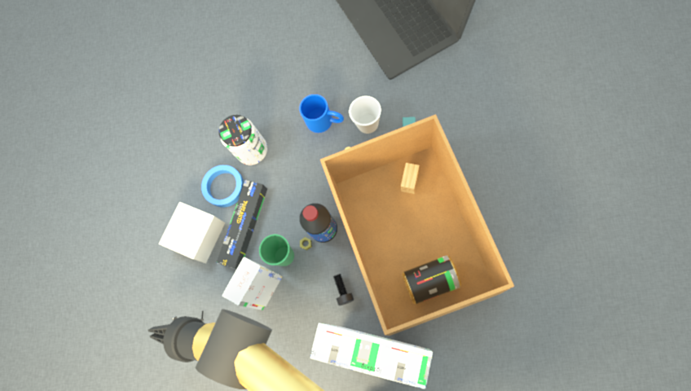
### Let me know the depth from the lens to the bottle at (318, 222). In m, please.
1.10 m

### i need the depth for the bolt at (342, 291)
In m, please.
1.16 m

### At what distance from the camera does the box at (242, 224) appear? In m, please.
1.22 m

